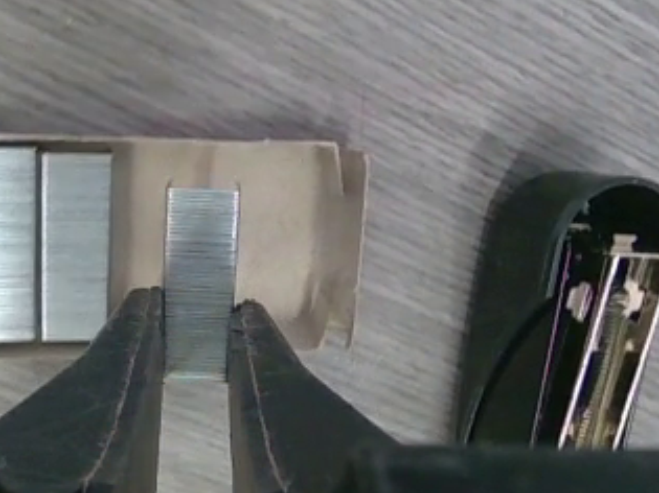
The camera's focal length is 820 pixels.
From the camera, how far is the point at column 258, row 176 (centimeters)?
approximately 15 centimeters
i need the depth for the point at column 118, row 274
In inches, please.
approximately 6 inches
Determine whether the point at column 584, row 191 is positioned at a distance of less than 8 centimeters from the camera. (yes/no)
no
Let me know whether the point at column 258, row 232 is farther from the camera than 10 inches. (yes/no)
no
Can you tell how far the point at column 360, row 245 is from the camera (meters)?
approximately 0.16 meters
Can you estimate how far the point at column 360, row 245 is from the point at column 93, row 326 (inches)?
approximately 2 inches
